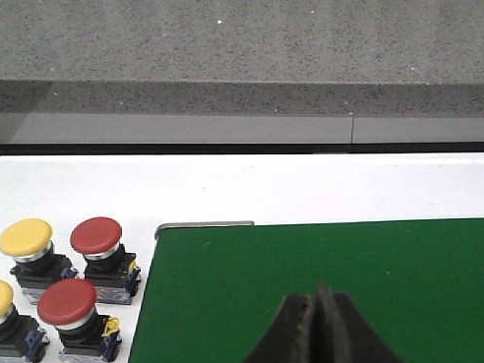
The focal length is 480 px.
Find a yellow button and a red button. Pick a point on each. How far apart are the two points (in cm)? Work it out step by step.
Yellow button: pixel (26, 237), depth ≈ 37.3 cm
Red button: pixel (95, 237), depth ≈ 37.6 cm
Difference across the image ≈ 5.2 cm
Depth difference = 37.6 - 37.3 = 0.3 cm
Total distance = √(difference across the image² + depth difference²) = √(5.2² + 0.3²) = 5.2 cm
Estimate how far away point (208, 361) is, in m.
0.310
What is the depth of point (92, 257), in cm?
37.5
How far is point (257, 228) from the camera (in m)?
0.395
